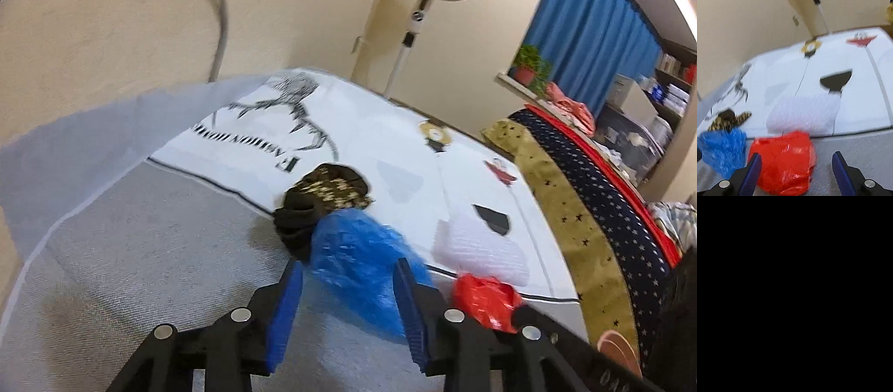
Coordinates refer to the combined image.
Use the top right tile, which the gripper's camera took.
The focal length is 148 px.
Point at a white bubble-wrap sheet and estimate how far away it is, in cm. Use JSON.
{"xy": [803, 113], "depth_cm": 18.7}
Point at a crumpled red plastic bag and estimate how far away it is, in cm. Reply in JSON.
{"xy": [786, 161], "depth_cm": 13.2}
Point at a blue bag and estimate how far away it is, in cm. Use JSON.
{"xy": [723, 149], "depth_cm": 17.7}
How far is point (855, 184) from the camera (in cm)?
7.6
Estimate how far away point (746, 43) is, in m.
0.528
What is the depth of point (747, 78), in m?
0.396
